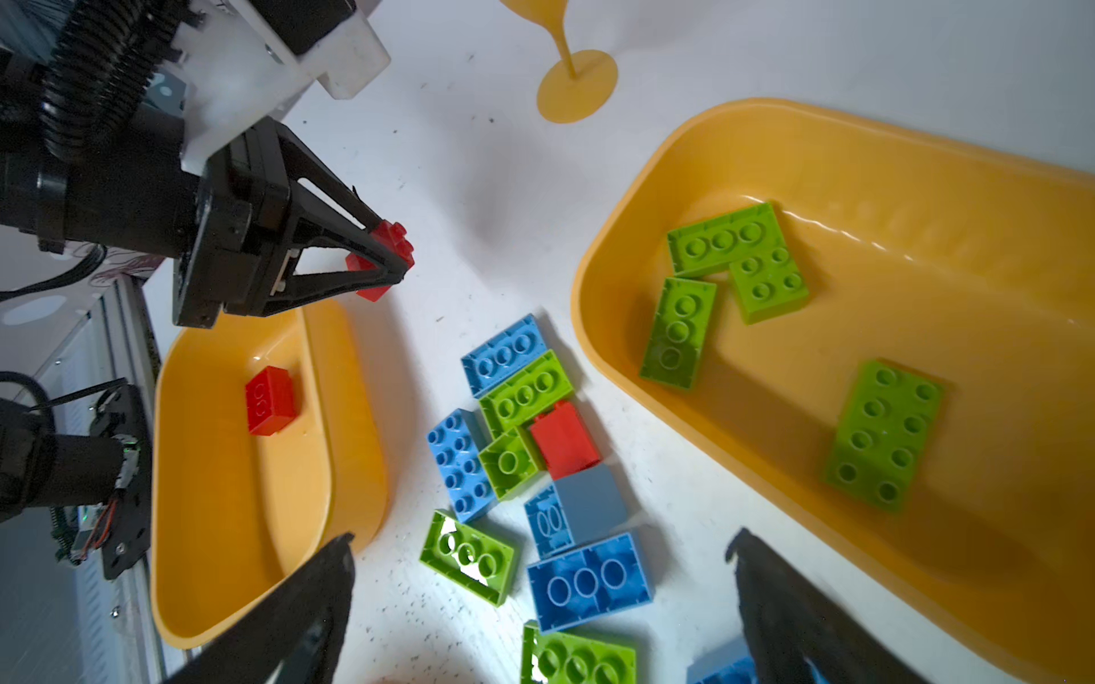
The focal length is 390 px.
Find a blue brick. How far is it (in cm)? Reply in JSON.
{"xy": [591, 582], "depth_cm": 21.2}
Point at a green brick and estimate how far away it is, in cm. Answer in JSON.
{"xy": [891, 409], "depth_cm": 18.8}
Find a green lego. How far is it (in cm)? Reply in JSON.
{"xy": [469, 557], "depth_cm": 24.9}
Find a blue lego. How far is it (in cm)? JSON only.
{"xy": [575, 511], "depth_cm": 20.8}
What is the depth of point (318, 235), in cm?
17.9
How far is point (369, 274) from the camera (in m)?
0.219
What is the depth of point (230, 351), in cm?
36.5
